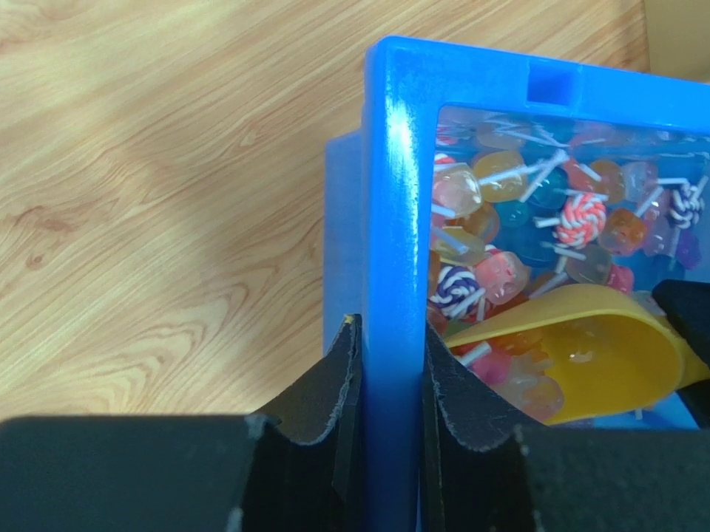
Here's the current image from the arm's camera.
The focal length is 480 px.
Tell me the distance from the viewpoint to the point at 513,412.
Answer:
7.7 centimeters
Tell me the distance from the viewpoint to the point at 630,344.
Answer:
19.4 centimeters
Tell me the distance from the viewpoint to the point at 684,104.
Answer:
11.1 centimeters
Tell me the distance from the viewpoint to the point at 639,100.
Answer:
10.7 centimeters
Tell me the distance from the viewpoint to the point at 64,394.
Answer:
25.0 centimeters
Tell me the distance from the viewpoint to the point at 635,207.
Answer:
22.1 centimeters
